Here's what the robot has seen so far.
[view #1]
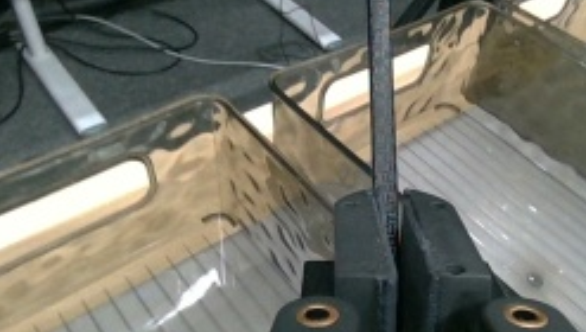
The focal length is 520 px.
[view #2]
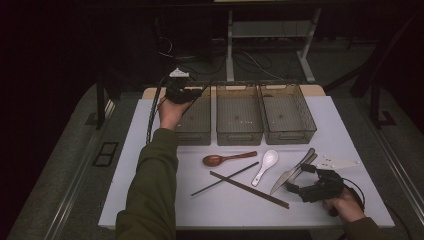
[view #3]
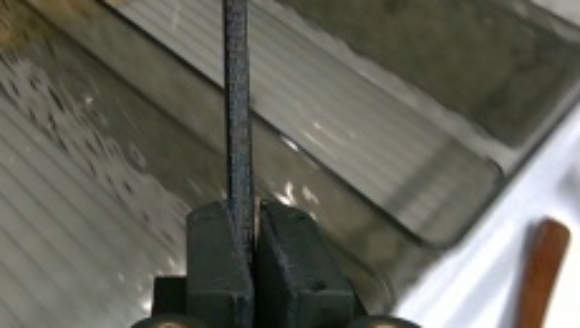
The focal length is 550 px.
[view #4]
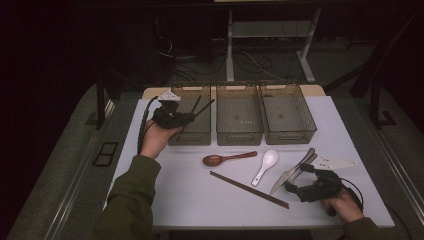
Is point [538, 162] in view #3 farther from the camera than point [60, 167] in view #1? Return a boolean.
true
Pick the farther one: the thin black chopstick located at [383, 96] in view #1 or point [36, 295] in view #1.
point [36, 295] in view #1
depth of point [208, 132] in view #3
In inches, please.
8.5 in
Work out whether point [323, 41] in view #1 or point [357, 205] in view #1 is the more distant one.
point [323, 41] in view #1
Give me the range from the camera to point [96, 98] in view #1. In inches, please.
55.0 in
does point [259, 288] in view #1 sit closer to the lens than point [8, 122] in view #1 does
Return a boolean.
true
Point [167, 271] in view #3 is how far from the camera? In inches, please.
9.0 in
